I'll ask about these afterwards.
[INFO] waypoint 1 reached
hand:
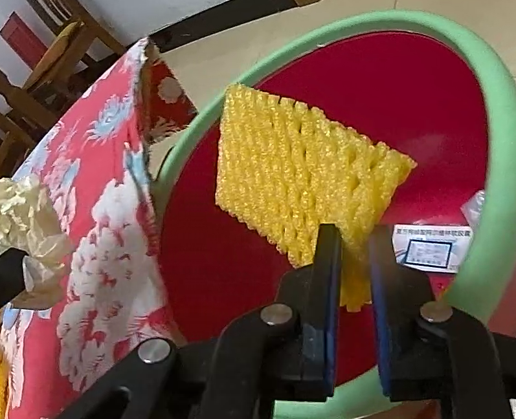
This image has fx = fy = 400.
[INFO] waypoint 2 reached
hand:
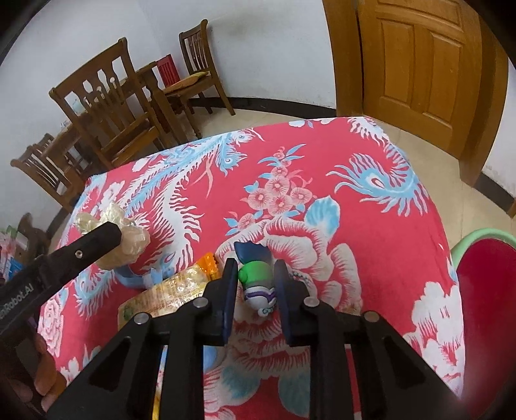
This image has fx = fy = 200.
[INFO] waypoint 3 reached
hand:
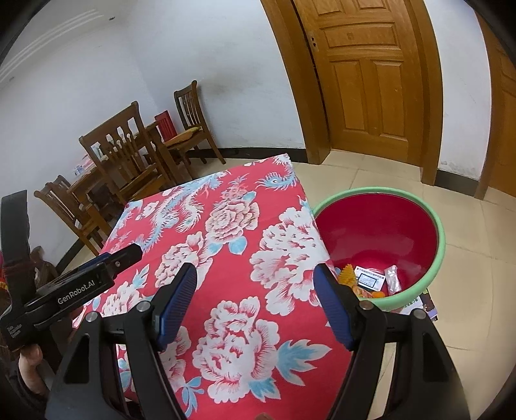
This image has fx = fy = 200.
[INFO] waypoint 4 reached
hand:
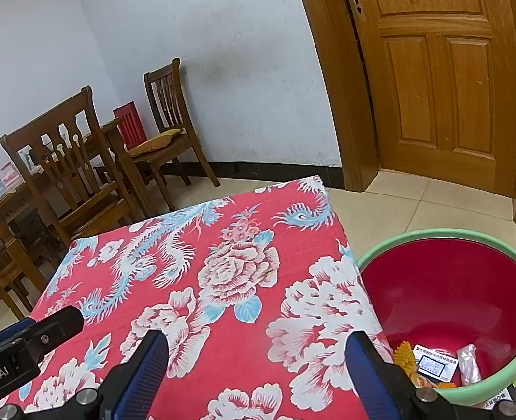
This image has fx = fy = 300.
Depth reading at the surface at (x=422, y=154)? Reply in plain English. Maybe 140.9 cm.
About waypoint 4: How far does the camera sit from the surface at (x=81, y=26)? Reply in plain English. It's 205.9 cm away.
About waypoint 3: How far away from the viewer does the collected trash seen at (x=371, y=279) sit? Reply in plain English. About 42.5 cm.
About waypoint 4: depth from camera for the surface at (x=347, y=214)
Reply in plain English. Its depth is about 138.9 cm.
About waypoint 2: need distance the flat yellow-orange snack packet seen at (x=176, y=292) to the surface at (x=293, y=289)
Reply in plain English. Somewhere around 8.2 cm.
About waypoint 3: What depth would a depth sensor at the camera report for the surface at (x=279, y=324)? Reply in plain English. It's about 20.2 cm away.
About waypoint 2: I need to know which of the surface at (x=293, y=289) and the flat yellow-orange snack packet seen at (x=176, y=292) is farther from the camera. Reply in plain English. The flat yellow-orange snack packet seen at (x=176, y=292) sits farther back.
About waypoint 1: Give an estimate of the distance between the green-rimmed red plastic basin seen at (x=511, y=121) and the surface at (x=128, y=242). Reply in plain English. My estimate is 21.7 cm.
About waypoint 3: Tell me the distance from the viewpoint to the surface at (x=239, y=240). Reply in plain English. About 32.3 cm.
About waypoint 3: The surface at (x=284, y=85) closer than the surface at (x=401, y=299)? no
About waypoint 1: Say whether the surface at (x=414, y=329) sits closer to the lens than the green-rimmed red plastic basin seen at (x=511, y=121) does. yes
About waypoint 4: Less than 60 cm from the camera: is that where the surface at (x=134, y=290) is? yes
